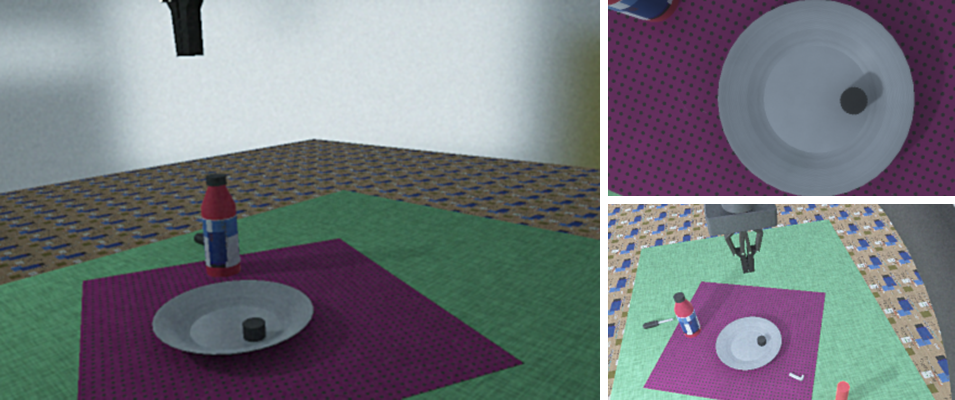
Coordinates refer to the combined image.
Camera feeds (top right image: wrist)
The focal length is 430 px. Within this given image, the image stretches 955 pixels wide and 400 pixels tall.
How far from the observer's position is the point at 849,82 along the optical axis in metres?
0.42

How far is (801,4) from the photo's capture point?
0.41 meters

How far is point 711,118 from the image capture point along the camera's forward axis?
449 mm

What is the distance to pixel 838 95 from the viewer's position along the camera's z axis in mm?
424

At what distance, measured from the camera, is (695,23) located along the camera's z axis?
1.471ft

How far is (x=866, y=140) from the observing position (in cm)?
41.7

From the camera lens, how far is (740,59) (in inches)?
16.69

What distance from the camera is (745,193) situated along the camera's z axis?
446 mm

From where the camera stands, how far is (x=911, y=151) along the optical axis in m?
0.42
